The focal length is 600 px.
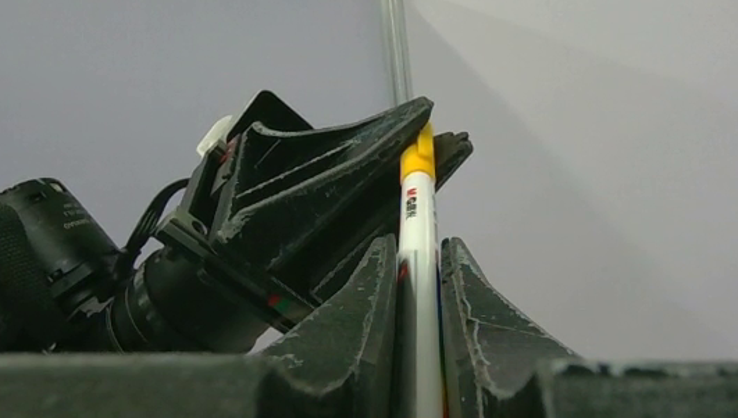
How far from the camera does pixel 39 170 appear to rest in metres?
0.715

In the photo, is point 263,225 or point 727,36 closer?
point 263,225

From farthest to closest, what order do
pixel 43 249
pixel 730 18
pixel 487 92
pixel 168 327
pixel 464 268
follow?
pixel 487 92 > pixel 730 18 > pixel 43 249 > pixel 168 327 > pixel 464 268

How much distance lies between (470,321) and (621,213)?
755 mm

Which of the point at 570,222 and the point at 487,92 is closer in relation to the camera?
the point at 570,222

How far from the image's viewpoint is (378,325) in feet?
0.302

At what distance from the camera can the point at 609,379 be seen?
3.3 cm

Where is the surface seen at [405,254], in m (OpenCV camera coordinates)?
(0.009, 0.010, 0.137)

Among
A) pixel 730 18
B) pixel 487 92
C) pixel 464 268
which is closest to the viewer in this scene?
pixel 464 268

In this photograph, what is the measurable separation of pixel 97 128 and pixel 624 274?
69.3 centimetres

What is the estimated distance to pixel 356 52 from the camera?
103.9 centimetres

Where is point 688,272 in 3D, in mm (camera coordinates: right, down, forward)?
(396, 80, 712)

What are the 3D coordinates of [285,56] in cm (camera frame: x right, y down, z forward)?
(-12.8, -24.0, 94.5)

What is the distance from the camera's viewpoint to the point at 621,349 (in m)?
0.781

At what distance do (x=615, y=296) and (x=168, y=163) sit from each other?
0.617m

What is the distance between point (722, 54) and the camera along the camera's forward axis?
0.672m

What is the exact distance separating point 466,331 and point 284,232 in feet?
0.413

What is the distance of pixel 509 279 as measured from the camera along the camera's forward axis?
91.3 cm

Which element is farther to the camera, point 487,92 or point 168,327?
point 487,92

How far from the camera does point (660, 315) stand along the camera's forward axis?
2.427 feet

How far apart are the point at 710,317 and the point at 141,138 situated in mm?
742

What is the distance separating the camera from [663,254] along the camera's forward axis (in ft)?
2.408

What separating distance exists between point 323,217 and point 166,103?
2.229 ft
